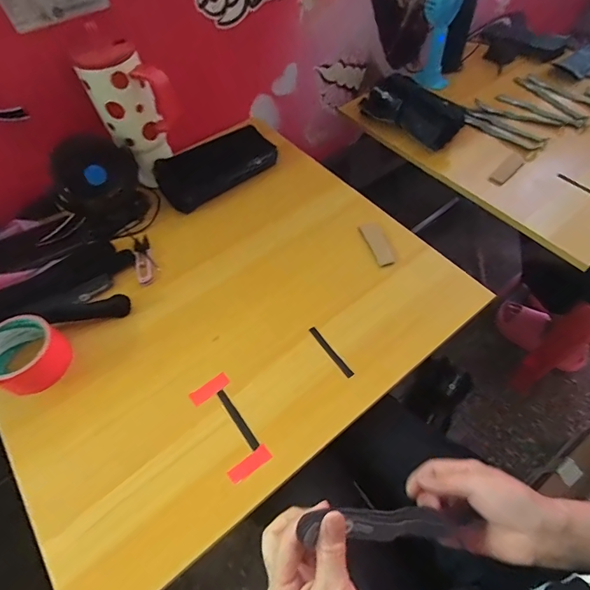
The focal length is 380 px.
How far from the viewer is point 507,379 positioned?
3.535 ft

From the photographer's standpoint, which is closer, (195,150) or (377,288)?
(377,288)

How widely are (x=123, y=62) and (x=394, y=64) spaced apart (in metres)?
0.704

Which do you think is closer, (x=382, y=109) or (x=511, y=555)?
(x=511, y=555)

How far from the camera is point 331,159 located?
117.1cm

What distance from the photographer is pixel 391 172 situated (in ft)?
3.613

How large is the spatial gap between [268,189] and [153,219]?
0.654 ft

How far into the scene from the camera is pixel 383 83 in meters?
0.770

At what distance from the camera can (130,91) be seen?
1.862 feet

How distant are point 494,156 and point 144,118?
69.5cm

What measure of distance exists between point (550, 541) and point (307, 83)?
89.7 centimetres

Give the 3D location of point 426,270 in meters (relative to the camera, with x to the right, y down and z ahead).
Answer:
(0.194, -0.036, 0.554)

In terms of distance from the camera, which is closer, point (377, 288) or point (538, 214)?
point (377, 288)

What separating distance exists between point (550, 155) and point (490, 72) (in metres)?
0.255

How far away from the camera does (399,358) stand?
2.058 ft

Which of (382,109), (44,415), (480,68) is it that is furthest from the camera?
(480,68)

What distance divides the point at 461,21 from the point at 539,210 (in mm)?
462

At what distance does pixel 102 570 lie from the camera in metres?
0.402

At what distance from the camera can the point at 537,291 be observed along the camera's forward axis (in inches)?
36.41

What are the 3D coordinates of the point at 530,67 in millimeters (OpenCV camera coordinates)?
(573, -551, 904)

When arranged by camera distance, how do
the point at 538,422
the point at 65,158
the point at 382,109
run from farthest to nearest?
the point at 538,422 → the point at 382,109 → the point at 65,158

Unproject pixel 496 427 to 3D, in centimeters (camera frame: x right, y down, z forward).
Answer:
(53.5, 35.0, 98.3)

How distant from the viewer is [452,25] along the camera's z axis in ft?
2.589
